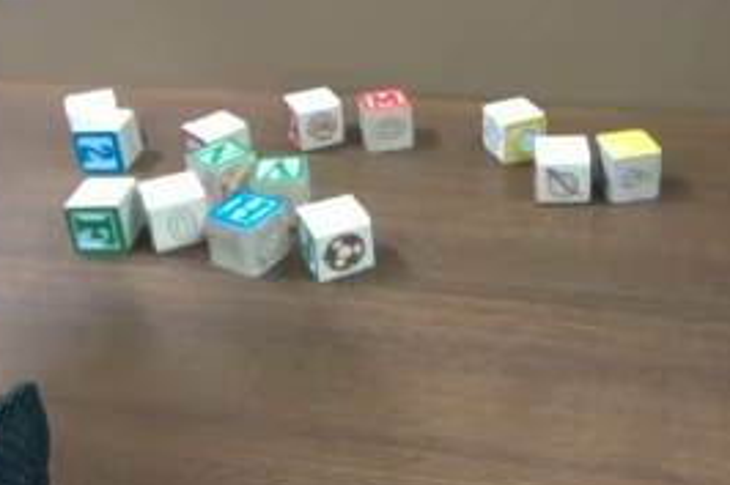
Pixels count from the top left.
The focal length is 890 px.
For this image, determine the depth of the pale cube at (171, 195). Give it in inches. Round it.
About 18 inches
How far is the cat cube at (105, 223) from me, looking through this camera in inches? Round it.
About 18 inches
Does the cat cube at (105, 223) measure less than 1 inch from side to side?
No
